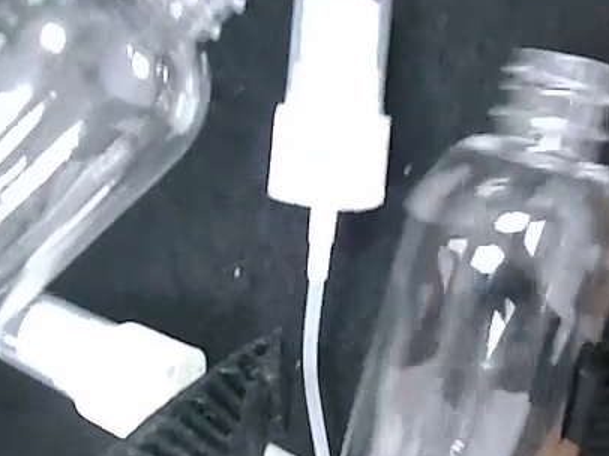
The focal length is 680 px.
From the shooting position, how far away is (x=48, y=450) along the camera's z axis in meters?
0.17

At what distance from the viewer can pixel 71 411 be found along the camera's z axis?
0.555ft

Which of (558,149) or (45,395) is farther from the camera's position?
(45,395)

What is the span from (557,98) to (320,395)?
88 millimetres

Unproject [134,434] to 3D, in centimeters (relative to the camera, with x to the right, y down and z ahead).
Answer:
(-2.5, 3.0, 10.0)

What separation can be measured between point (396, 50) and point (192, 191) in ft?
0.17

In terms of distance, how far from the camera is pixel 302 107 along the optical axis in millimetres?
123

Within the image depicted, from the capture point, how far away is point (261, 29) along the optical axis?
5.52 inches

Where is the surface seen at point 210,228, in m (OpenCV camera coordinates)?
(-0.021, 0.000, 0.153)

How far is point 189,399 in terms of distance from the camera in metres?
0.11

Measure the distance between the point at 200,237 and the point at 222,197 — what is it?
0.01m

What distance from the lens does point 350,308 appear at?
155mm

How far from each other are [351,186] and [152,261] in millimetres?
55

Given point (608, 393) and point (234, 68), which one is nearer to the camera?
point (608, 393)

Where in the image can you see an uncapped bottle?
[504, 239]

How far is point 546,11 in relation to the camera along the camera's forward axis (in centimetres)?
13.4

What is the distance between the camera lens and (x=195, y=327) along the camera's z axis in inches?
6.30
